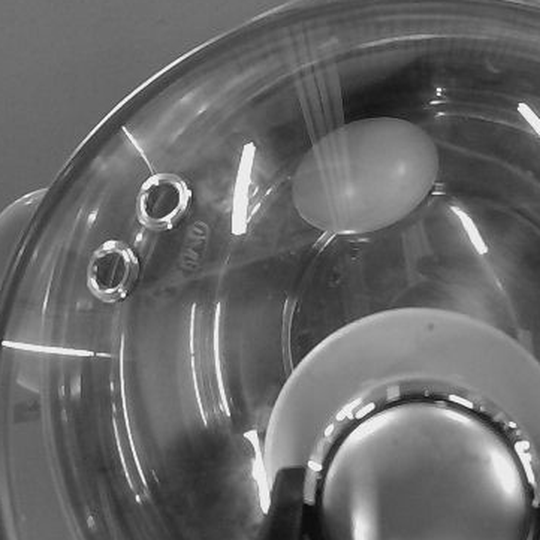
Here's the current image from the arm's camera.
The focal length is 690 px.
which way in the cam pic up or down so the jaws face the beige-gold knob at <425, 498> Go up to aim at the beige-gold knob at <425, 498>.
